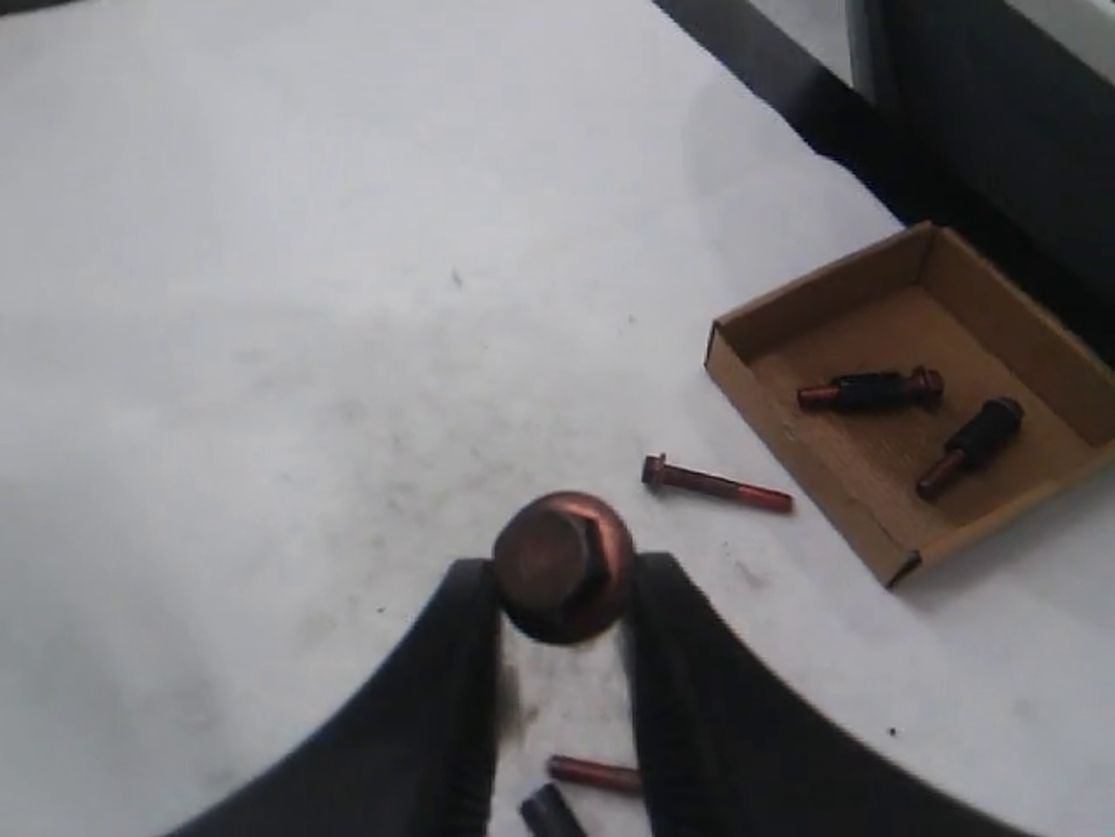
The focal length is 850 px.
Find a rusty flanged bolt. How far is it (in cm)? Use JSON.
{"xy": [563, 557], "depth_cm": 10.9}
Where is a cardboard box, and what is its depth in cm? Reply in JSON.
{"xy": [919, 297], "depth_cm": 50.5}
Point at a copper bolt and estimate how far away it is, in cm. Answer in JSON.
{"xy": [659, 475], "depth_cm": 42.3}
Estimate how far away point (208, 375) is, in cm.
46.5
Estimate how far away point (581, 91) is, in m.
0.607
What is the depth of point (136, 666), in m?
0.377
